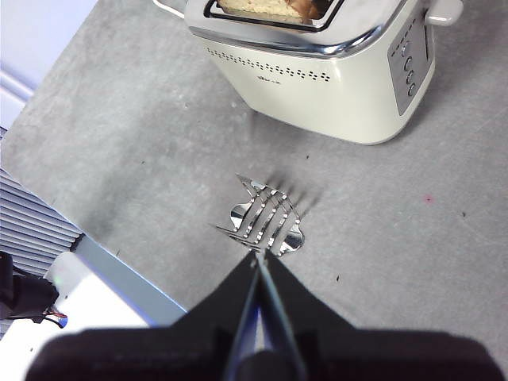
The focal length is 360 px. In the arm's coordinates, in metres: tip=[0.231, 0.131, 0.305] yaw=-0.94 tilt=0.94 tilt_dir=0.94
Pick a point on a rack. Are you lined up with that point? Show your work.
Rack: pixel (266, 218)
Where the gripper would land, going straight down: (369, 350)
Offset right in the image ≈ -0.108 m
Offset up in the image ≈ 0.159 m
Image right, in the arm's axes = (cos(yaw), sin(yaw)) = (cos(-0.94), sin(-0.94)) = (0.590, -0.808)
Image up, in the arm's axes = (-sin(yaw), cos(yaw)) = (0.808, 0.590)
Move = offset right × image right + offset up × image up = -0.108 × (0.590, -0.808) + 0.159 × (0.808, 0.590) = (0.065, 0.181) m
New position = tip + move = (0.231, 0.131) + (0.065, 0.181) = (0.296, 0.312) m
Distance to move = √(0.065² + 0.181²) = 0.192 m
Lined up (within 0.02 m)? 0.192 ≥ 0.02, so no
